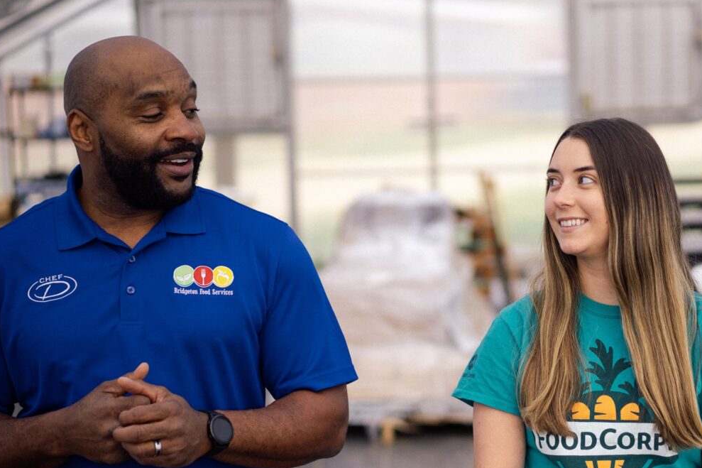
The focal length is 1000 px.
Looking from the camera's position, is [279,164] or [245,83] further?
[279,164]

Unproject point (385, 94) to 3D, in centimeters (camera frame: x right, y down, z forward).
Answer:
(45, -179, 1287)

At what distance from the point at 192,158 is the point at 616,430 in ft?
2.57

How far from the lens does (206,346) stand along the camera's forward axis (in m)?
1.53

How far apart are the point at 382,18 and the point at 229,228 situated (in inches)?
406

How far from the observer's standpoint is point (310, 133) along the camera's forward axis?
13.1 metres

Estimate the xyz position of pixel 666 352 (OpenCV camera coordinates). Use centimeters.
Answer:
(49, 18, 155)

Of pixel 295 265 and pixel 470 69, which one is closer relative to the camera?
pixel 295 265

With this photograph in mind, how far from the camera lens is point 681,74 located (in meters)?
5.77

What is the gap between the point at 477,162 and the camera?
11.8m

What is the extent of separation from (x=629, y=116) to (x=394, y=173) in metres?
4.30

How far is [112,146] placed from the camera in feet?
5.20

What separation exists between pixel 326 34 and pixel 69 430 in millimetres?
10766

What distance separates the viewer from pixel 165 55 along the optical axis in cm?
159

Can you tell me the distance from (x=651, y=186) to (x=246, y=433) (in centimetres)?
73

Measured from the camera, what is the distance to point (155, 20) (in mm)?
5524

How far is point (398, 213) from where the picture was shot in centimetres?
647

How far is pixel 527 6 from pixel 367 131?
2511 mm

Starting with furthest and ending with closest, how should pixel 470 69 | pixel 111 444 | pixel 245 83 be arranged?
pixel 470 69 → pixel 245 83 → pixel 111 444

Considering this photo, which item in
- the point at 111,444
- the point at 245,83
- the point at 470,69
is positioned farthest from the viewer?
the point at 470,69

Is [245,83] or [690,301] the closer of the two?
[690,301]

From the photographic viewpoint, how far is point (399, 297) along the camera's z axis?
561 centimetres

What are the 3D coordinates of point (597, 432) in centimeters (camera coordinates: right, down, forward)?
(38, 30, 153)
